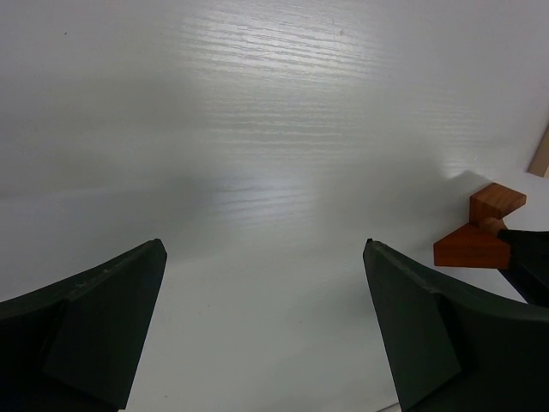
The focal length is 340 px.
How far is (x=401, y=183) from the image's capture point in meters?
0.251

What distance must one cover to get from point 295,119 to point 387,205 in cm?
10.7

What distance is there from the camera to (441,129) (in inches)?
9.57

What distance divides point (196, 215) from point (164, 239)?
0.076 feet

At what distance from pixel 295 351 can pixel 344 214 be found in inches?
5.19

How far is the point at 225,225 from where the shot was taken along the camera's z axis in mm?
206

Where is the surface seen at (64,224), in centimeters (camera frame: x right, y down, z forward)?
(-10.8, 0.9, 16.9)

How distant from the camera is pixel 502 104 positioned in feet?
0.843

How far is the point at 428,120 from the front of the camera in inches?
9.23

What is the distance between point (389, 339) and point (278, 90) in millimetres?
133

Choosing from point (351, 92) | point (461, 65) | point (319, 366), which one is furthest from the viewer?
point (319, 366)

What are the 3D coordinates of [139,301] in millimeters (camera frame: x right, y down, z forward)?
(-51, 35, 123)

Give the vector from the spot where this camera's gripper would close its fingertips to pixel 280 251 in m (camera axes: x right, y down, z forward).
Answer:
(0.009, 0.012, 0.084)

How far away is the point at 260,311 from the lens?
25.0 centimetres

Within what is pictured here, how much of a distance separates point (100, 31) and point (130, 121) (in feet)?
0.128

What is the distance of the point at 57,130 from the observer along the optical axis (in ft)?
0.493

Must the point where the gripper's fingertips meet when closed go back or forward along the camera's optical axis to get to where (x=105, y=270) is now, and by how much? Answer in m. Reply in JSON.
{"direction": "back", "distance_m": 0.043}

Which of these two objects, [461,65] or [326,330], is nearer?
[461,65]

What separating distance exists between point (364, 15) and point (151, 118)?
128 mm

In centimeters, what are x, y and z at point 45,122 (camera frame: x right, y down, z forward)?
(-10.3, -3.7, 14.7)

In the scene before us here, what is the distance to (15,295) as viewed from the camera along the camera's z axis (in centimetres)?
17.5

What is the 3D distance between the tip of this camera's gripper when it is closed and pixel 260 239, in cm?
7.2

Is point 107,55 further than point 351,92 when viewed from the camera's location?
No

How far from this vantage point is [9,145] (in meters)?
0.146

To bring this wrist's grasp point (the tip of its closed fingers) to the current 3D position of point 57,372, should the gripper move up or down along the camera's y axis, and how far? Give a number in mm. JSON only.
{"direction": "down", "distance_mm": 21}

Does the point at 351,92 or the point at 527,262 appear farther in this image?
the point at 527,262

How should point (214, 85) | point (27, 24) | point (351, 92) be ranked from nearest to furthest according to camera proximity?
1. point (27, 24)
2. point (214, 85)
3. point (351, 92)
